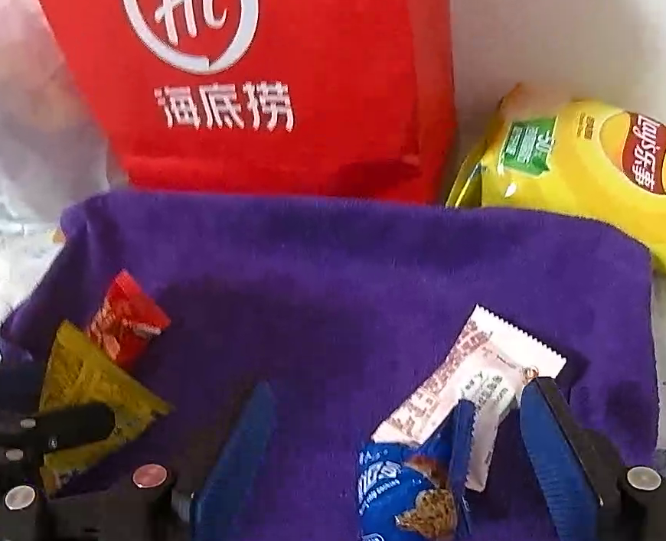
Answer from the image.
From where this photo was taken, how far away is the chip bags at (631, 186) (metres)? Digits only.
Answer:
0.219
From where this photo was taken, how far away is the spot at pixel (637, 253) (metres)? Digits only.
Answer:
0.191
From where this photo was taken, how far away is the spot at pixel (496, 14) (metres)? Digits only.
Answer:
0.256
From where this photo was taken, how far away is the spot at pixel (99, 197) (metres)? Digits only.
Answer:
0.307
